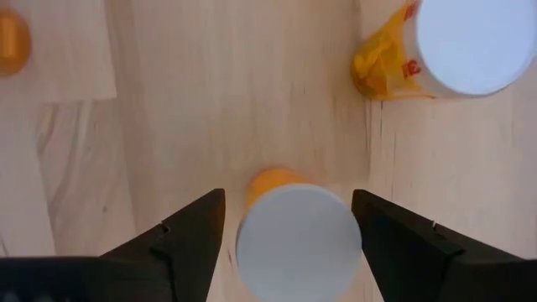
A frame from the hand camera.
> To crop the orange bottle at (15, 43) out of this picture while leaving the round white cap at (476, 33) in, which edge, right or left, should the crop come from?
Left
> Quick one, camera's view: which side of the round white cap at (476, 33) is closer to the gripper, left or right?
Left
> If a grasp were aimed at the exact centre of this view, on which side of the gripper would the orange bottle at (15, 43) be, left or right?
Left
